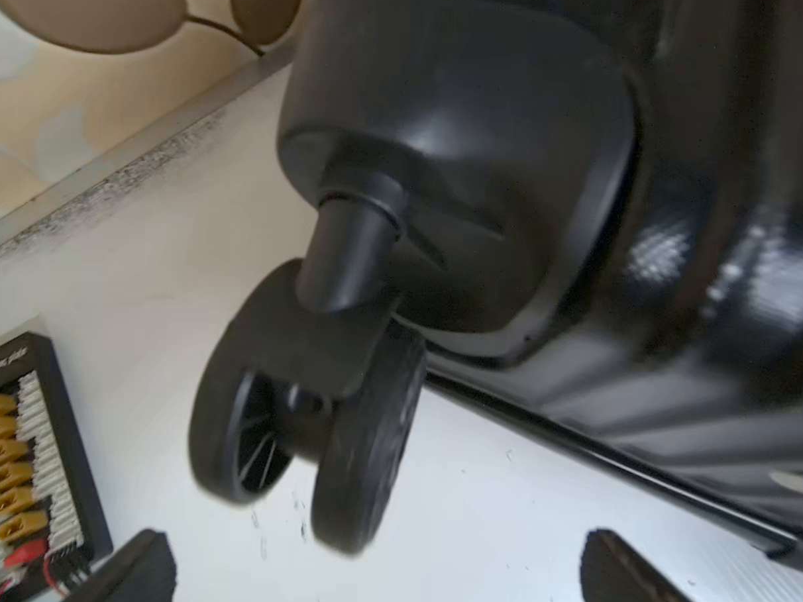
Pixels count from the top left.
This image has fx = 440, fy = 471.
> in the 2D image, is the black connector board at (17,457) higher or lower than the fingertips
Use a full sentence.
In the 2D image, the black connector board at (17,457) appears higher than the fingertips.
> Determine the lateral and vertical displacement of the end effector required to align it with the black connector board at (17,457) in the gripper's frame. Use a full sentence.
To line the gripper up with the black connector board at (17,457) in its own frame, it should move 8.3 inches to the left and 4.2 inches down.
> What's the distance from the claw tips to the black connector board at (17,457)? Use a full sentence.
Measured from the fingertips, the black connector board at (17,457) is 10.6 inches away.
